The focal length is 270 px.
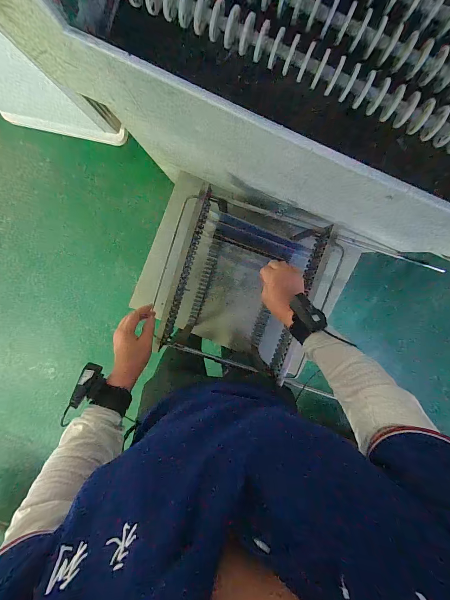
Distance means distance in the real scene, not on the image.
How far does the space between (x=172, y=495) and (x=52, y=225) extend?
1472mm

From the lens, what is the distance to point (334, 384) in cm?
44.0

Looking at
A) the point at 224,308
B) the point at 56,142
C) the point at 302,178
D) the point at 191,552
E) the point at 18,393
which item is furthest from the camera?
the point at 18,393

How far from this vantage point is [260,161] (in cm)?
60.3

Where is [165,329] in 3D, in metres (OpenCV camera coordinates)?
(-0.141, 0.070, 0.648)

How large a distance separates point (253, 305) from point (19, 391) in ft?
4.479

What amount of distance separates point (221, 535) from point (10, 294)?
1.583 m

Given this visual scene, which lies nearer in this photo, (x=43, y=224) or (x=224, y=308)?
(x=224, y=308)

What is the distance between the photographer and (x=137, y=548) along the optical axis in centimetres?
19.4

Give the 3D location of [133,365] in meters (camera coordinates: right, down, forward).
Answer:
(-0.167, 0.119, 0.499)

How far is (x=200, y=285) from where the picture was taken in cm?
84.7

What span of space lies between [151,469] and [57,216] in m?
1.434

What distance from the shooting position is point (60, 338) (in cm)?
144.9

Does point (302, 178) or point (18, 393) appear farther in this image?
point (18, 393)

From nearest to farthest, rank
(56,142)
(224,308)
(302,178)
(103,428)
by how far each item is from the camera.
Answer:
(103,428)
(302,178)
(224,308)
(56,142)

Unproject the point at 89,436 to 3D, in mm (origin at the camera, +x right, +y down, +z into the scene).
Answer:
(-202, 204, 408)

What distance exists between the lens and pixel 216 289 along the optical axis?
0.854 metres

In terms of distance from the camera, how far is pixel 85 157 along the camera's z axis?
1263 millimetres

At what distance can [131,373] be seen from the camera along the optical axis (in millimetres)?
494

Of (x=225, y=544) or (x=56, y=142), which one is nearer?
(x=225, y=544)

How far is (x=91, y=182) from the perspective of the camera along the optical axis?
1.298 metres

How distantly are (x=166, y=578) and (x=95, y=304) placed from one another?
4.635ft

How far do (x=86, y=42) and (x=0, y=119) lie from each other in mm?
1260
